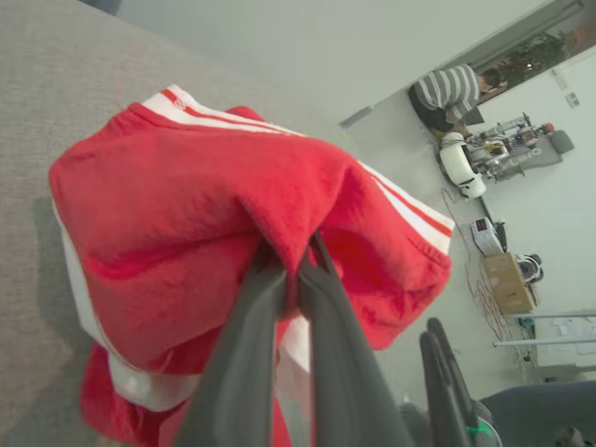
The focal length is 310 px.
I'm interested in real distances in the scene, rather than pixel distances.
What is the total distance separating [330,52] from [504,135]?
306.3cm

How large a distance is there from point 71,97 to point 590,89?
4603mm

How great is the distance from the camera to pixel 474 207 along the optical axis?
11.702 ft

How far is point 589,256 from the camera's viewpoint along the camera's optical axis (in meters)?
3.134

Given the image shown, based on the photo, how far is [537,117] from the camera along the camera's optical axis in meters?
3.402

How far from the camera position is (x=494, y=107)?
3609 mm

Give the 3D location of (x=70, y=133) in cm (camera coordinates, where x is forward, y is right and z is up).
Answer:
(19.3, -15.4, 6.1)

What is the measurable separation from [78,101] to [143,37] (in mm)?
119

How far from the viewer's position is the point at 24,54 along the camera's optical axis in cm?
18.7

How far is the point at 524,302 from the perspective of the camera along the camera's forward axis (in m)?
2.905

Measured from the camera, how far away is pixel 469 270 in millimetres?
2793

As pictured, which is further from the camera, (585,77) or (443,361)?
(585,77)

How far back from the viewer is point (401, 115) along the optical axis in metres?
2.871

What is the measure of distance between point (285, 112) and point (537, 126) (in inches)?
143.70

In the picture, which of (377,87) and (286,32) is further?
(377,87)

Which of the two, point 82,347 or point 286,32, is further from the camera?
point 286,32

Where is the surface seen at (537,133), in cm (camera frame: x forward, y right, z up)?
(301.0, 236.6, 89.4)

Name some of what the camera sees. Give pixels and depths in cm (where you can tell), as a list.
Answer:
- person (454, 93): 286.9 cm
- garment (183, 218)
